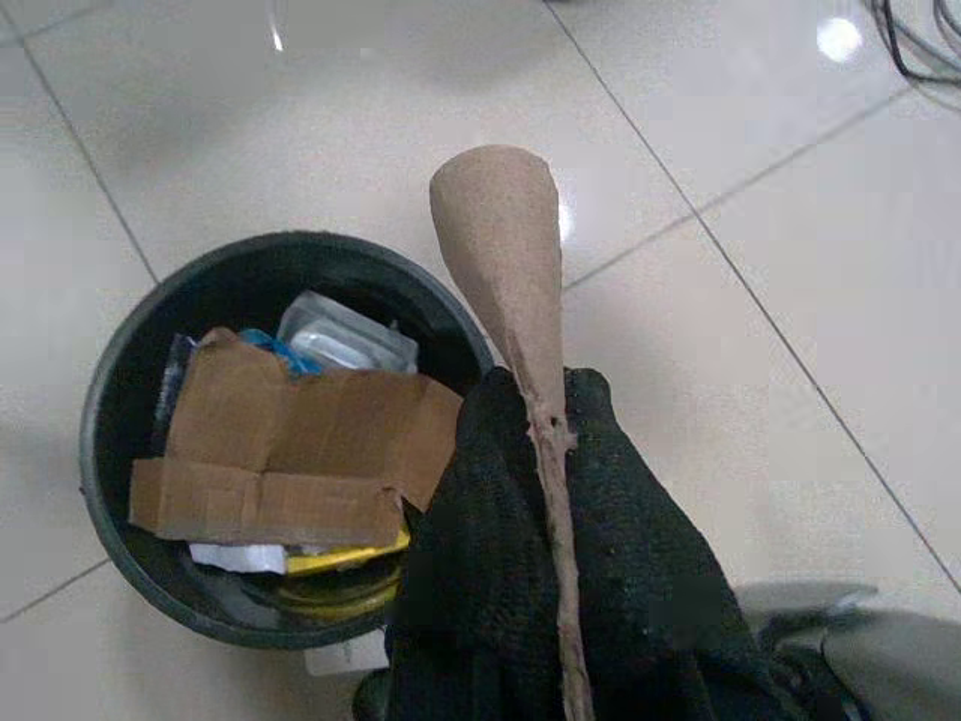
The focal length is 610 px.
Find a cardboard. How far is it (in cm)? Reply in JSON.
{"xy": [278, 458], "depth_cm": 40.2}
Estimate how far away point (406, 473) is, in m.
0.417
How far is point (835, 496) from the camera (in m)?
0.629
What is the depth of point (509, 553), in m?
0.061
